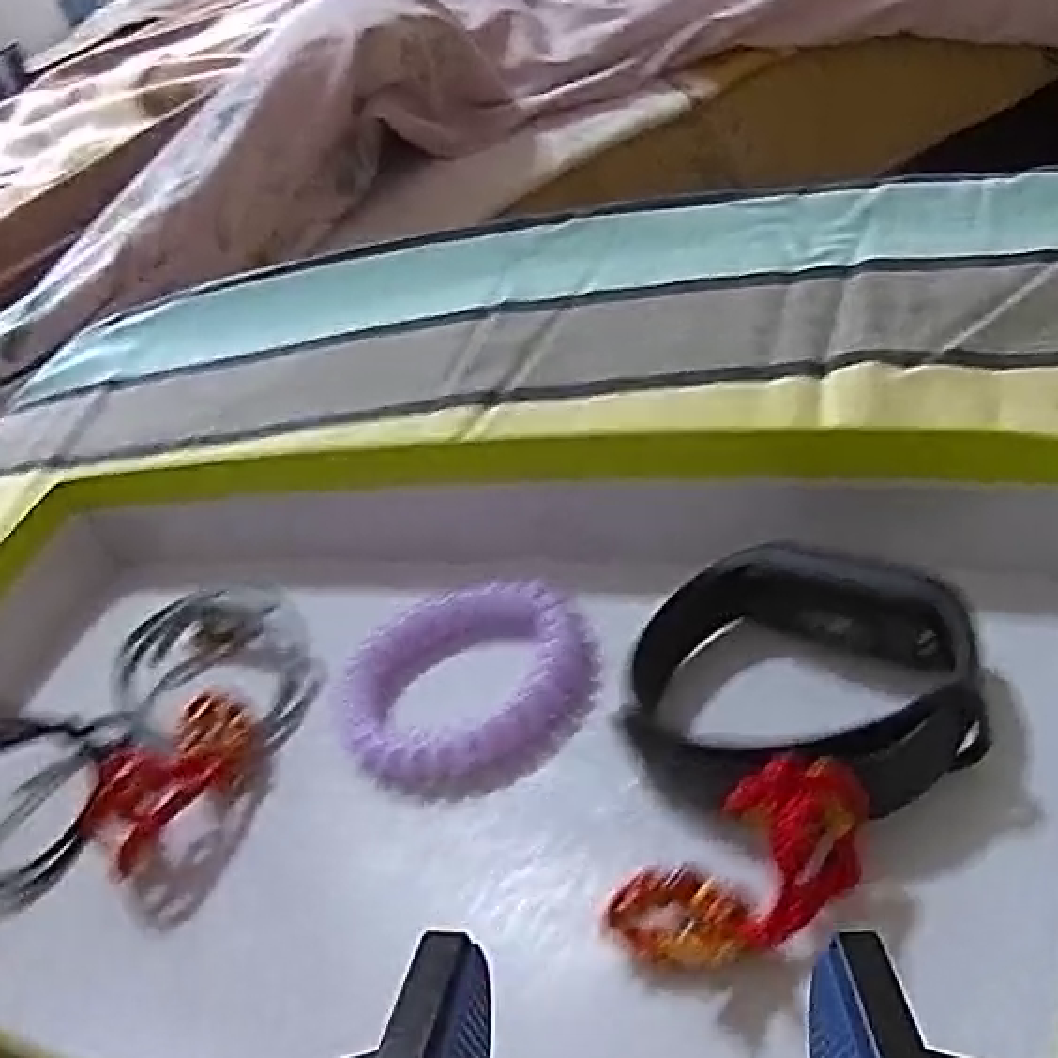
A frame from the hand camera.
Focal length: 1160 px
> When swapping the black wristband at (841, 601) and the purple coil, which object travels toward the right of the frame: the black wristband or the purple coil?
the purple coil
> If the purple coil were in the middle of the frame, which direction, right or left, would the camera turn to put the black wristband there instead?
right
